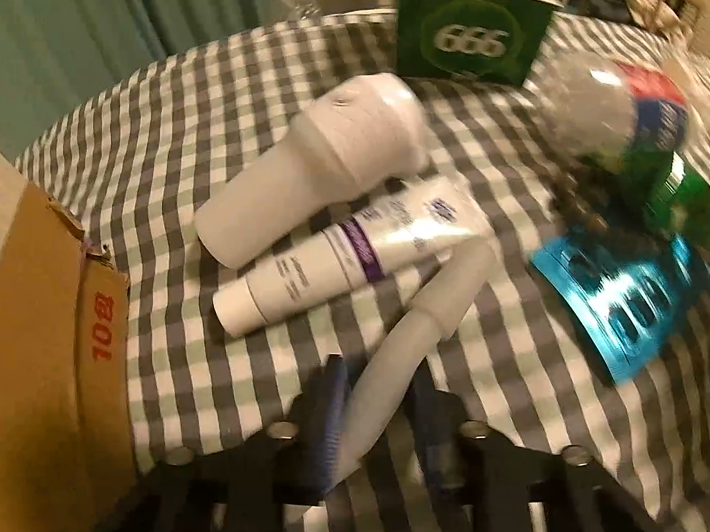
(1) Is the white cream tube too wide for gripper fingers that max out at 60 mm?
A) Yes
B) No
Solution: B) No
(2) Could you work out how the blue blister pack at pixel (627, 303) must move to reach the white cream tube at pixel (414, 223), in terms of the camera's left/right, up/down and forward/back?
A) 91 mm left, 32 mm down, 17 mm forward
B) 91 mm right, 32 mm down, 17 mm forward
C) 91 mm right, 32 mm up, 17 mm forward
D) 91 mm left, 32 mm up, 17 mm forward
Solution: D) 91 mm left, 32 mm up, 17 mm forward
(3) Going by the photo, to move the blue blister pack to where the cardboard box at pixel (476, 10) is, would you go right or left?
A) right
B) left
Solution: B) left
(4) Down or up in the picture: which way must the blue blister pack go to end up at the cardboard box at pixel (476, 10)?
A) up
B) down
Solution: A) up
